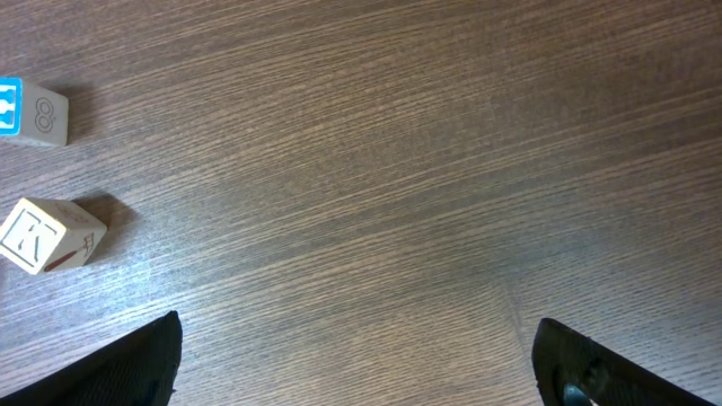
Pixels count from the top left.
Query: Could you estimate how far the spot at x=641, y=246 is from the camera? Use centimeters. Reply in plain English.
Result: In this image, the depth of the spot at x=641, y=246 is roughly 21.0 cm.
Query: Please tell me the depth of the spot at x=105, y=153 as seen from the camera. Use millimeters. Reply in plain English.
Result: In camera coordinates, the spot at x=105, y=153 has a depth of 218 mm.
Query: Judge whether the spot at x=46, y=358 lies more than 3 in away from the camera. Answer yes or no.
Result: Yes
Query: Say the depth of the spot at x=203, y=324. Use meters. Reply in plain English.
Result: Looking through the camera, the spot at x=203, y=324 is about 0.210 m away.
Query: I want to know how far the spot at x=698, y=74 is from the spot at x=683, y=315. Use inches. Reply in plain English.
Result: The distance of the spot at x=698, y=74 from the spot at x=683, y=315 is about 5.6 in.
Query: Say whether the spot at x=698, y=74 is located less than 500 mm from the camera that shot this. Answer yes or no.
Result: Yes
